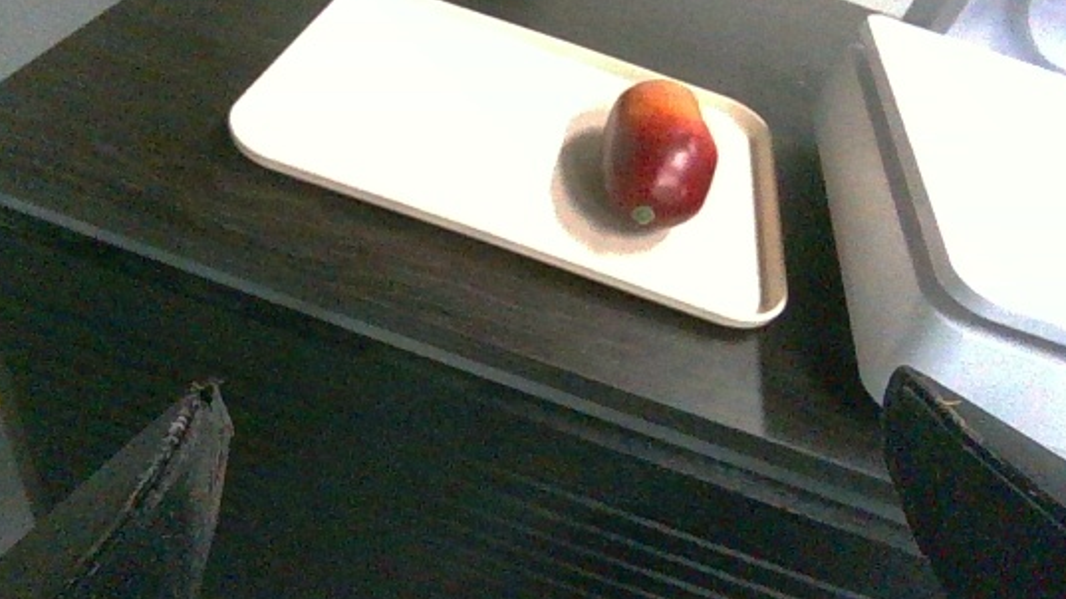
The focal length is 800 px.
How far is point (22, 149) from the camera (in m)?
0.373
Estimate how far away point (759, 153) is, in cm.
51.7
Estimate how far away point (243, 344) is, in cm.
38.3
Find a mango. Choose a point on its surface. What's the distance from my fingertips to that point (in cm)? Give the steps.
Where the fingertips would meet: pixel (548, 422), depth: about 10.0 cm
Mango: pixel (656, 151), depth: about 40.5 cm
Ahead = object depth - fingertip depth = 40.5 - 10.0 = 30.5 cm
Right of the fingertips: about 8.1 cm
Down from the fingertips: about -6.9 cm
Straight-line distance = sqrt(ahead^2 + right^2 + down^2) = sqrt(30.5^2 + 8.1^2 + (-6.9)^2) = 32.3 cm
